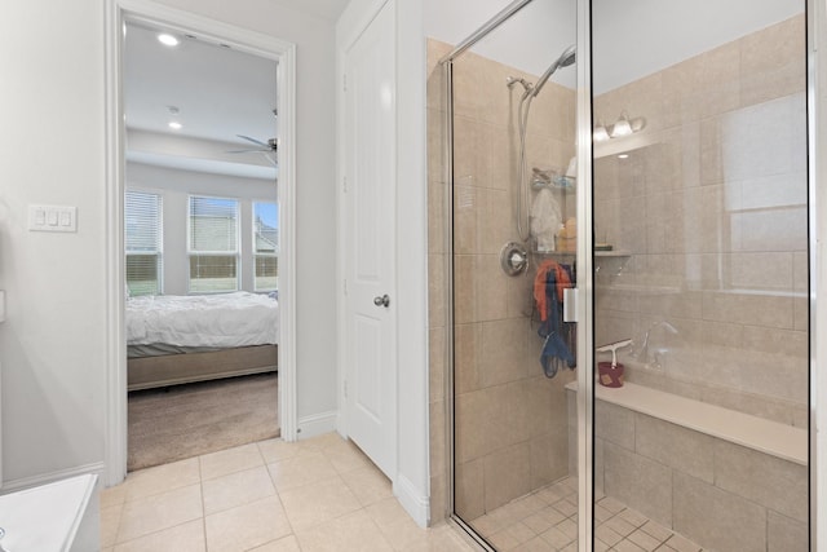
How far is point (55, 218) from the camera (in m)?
1.853
